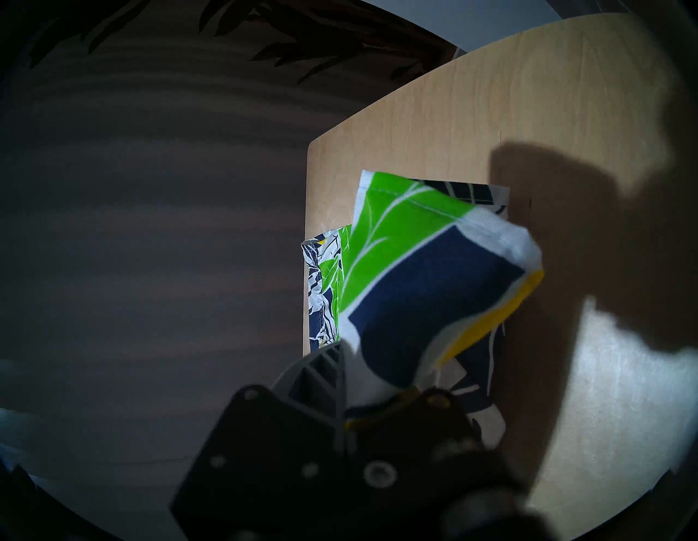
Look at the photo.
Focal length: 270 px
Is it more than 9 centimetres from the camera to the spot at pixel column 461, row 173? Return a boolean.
true
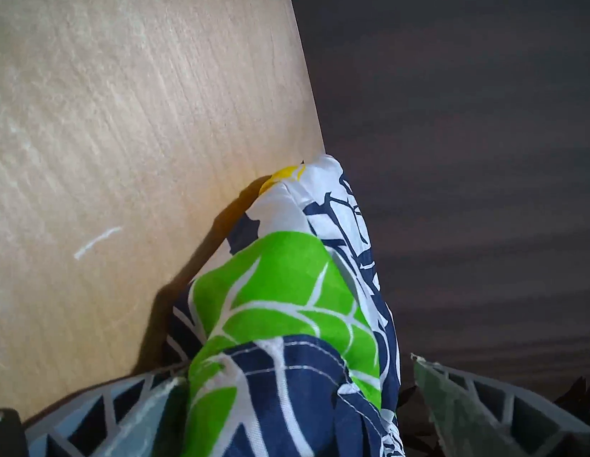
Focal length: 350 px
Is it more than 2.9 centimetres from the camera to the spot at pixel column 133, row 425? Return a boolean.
true
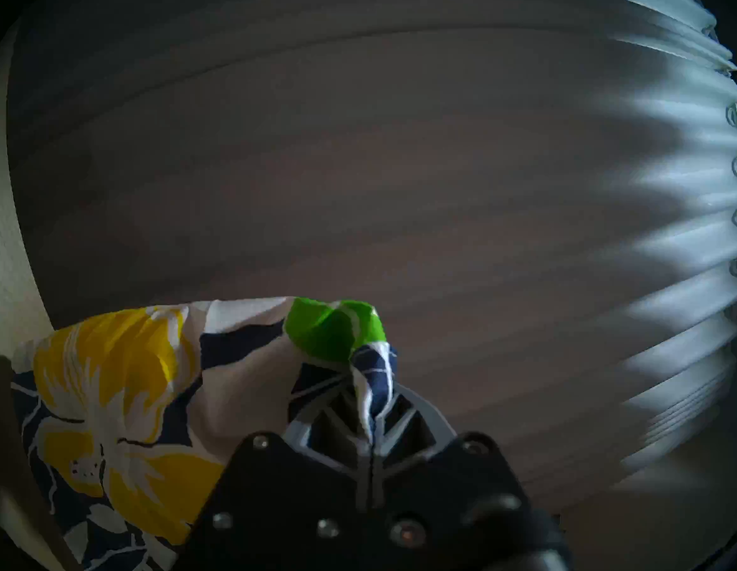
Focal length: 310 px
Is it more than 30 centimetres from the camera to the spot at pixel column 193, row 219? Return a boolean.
true
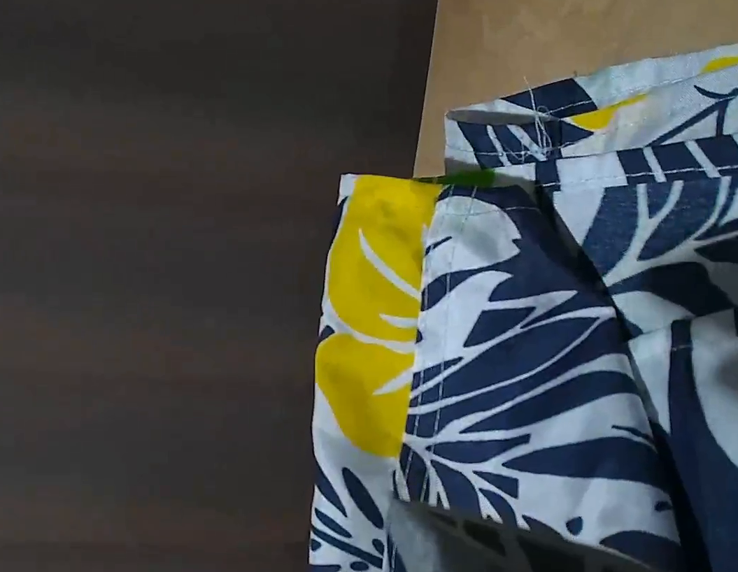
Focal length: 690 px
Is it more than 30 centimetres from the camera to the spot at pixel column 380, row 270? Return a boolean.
false
